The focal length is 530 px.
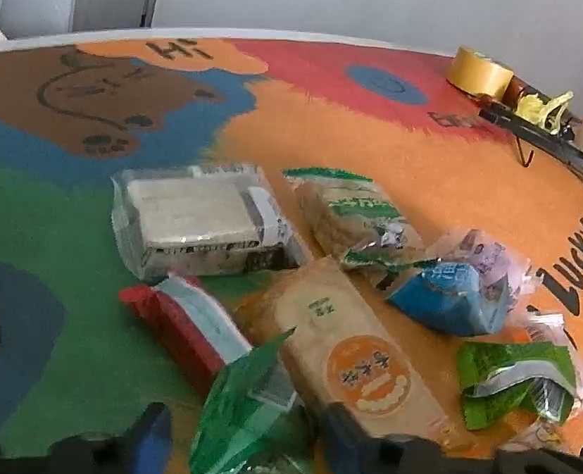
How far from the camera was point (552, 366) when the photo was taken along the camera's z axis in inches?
8.15

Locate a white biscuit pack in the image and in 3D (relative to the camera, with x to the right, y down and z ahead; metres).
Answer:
(194, 220), at (-0.039, -0.007, 0.213)

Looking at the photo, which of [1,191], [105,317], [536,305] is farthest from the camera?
[536,305]

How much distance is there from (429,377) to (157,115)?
22.8cm

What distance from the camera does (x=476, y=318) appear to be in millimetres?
219

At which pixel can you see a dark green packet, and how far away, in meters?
(249, 439), 0.124 meters

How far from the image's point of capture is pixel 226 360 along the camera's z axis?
0.553 feet

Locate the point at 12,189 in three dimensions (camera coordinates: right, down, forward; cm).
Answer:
(-13.4, -2.6, 22.9)

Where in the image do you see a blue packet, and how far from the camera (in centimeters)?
(451, 290), 23.0 centimeters

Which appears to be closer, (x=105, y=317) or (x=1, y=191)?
(x=105, y=317)

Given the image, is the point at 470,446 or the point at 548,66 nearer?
the point at 470,446

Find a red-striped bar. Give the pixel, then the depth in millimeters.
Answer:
[182, 328], 176 millimeters

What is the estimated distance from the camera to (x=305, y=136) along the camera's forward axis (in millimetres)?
363

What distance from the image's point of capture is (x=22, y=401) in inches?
5.91

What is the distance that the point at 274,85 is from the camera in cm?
42.4

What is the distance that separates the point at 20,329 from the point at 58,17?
2.687 ft

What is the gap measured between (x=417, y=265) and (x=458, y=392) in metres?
0.06

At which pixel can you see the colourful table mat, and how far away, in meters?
(28, 227), 0.213 meters

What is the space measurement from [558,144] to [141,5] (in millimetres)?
1769

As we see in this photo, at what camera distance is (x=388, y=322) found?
237mm

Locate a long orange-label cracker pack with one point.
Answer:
(344, 353)

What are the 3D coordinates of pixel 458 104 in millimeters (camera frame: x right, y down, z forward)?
(190, -152, 565)

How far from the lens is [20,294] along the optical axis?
0.18 metres
